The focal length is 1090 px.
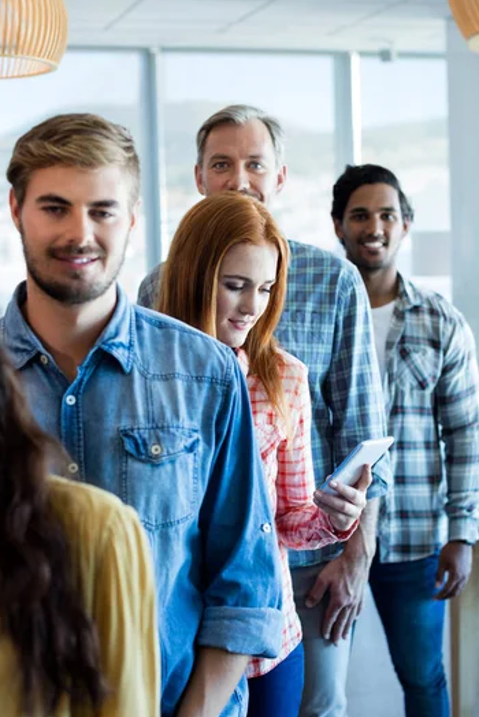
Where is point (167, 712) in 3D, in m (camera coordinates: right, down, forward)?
(-0.10, 0.48, 1.48)

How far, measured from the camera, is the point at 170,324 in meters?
1.57

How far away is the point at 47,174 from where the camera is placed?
143 cm

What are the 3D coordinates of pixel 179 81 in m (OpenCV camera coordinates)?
(-0.39, -1.80, 7.11)

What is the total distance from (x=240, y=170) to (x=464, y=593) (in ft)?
5.67

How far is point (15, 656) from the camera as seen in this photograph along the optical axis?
1083 mm

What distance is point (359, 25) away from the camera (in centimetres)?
653

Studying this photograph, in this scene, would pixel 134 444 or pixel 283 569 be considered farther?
pixel 283 569

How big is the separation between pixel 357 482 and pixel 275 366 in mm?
297

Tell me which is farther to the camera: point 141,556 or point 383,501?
point 383,501

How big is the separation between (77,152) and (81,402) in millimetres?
326

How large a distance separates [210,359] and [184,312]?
47cm

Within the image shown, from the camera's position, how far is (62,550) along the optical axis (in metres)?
1.11

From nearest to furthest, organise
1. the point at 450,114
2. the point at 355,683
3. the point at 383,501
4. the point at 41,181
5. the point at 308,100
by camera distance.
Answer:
the point at 41,181, the point at 383,501, the point at 355,683, the point at 450,114, the point at 308,100

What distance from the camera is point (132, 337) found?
1507 millimetres

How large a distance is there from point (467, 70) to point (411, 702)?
412 centimetres

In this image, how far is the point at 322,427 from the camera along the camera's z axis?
2459 mm

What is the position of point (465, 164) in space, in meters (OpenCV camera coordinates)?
(1.26, -1.08, 6.07)

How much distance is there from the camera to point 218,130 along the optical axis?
2.57m

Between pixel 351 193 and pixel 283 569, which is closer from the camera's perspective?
pixel 283 569

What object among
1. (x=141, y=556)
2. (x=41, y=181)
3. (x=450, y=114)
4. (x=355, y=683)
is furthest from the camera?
(x=450, y=114)

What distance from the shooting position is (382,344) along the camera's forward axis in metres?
3.03

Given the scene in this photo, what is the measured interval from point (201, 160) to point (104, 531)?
166cm
